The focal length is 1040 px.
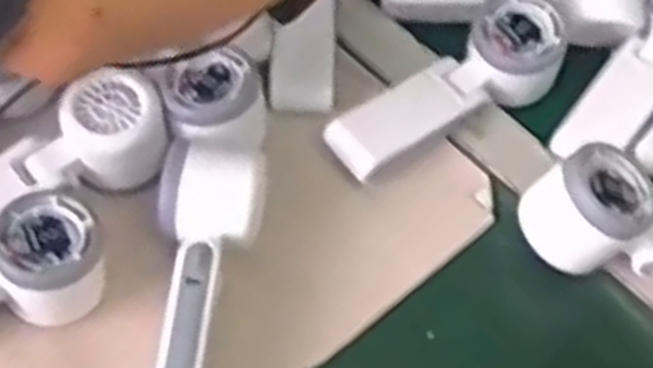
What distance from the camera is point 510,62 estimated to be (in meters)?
0.650

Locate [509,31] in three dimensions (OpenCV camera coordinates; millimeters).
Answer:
(114, -95, 656)

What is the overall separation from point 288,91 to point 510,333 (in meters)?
0.205

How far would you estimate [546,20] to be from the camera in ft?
2.158

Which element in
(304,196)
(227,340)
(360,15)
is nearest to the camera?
(227,340)

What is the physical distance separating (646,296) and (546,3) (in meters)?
0.194

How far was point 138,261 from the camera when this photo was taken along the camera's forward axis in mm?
579

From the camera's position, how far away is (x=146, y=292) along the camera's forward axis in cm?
57.7

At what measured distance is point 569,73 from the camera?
2.269 ft

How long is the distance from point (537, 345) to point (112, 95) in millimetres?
281

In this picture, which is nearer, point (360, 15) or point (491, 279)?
point (491, 279)

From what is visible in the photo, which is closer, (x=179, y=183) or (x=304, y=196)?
(x=179, y=183)

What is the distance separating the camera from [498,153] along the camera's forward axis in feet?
2.193

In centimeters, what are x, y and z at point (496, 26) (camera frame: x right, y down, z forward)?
(10.6, -9.8, 65.5)

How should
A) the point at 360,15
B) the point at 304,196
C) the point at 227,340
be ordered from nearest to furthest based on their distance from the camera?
the point at 227,340
the point at 304,196
the point at 360,15

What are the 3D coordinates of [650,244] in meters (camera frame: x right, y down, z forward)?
(0.183, 0.034, 0.595)

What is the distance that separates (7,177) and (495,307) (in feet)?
0.953

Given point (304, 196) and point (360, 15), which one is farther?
point (360, 15)

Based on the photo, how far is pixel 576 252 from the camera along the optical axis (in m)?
0.582

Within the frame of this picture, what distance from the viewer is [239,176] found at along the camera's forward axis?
22.23 inches

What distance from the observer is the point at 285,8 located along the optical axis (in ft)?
1.903

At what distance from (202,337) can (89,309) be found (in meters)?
0.081

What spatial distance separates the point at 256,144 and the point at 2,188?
15.0 cm
